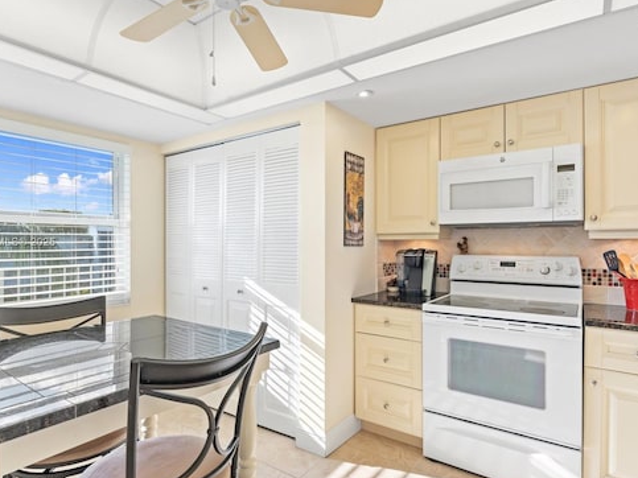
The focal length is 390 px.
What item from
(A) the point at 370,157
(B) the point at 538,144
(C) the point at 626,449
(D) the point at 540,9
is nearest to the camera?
(D) the point at 540,9

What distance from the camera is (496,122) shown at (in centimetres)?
257

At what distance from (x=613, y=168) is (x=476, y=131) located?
79 cm

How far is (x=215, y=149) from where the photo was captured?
3.12 meters

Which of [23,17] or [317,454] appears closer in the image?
[23,17]

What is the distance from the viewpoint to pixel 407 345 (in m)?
2.54

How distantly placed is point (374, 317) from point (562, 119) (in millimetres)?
1677

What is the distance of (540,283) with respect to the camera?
2.58 m

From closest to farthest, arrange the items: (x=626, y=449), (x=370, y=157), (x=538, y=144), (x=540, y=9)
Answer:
1. (x=540, y=9)
2. (x=626, y=449)
3. (x=538, y=144)
4. (x=370, y=157)

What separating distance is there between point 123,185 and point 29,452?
2.67 m

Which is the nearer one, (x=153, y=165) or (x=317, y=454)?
(x=317, y=454)

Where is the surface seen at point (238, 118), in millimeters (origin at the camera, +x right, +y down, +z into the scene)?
(-573, -852, 2749)

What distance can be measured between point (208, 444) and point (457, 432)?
173 cm

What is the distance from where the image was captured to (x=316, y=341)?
2.51m

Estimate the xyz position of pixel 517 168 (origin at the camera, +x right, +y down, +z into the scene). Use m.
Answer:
(1.22, -0.44, 2.46)

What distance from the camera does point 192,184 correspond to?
330 centimetres

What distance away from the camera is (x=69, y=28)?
186 cm

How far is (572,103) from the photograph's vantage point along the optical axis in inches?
92.5

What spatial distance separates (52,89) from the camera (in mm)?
2224

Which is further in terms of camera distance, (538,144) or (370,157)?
(370,157)

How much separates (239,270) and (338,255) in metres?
0.81

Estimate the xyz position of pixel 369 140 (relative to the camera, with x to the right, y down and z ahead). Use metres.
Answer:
(0.38, -0.75, 2.99)

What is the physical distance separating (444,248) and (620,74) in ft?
4.79
